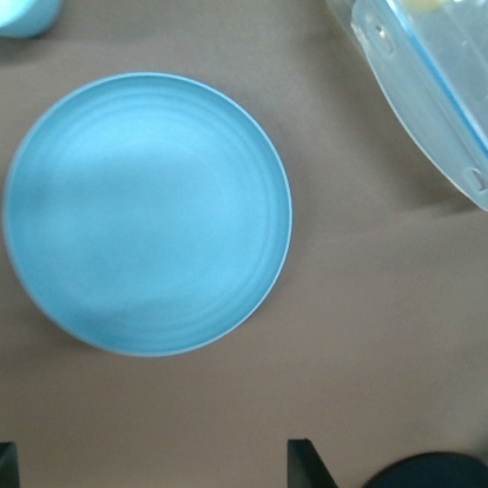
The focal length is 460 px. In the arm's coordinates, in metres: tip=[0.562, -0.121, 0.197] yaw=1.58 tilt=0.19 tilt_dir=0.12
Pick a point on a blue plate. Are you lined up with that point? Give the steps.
Blue plate: pixel (147, 212)
Spot straight below the gripper: (162, 281)
Error right in the image ≈ -0.010 m
Error up in the image ≈ 0.053 m
Image right, in the arm's axes = (cos(yaw), sin(yaw)) = (cos(1.58), sin(1.58)) = (-0.009, 1.000)
Image up, in the arm's axes = (-sin(yaw), cos(yaw)) = (-1.000, -0.009)
Move = error right × image right + error up × image up = -0.010 × (-0.009, 1.000) + 0.053 × (-1.000, -0.009) = (-0.053, -0.010) m
Target = tip + move = (0.562, -0.121) + (-0.053, -0.010) = (0.509, -0.131) m
Length of the move = √((-0.053)² + (-0.010)²) = 0.054 m
Lined up (within 0.02 m)? 0.054 ≥ 0.02, so no
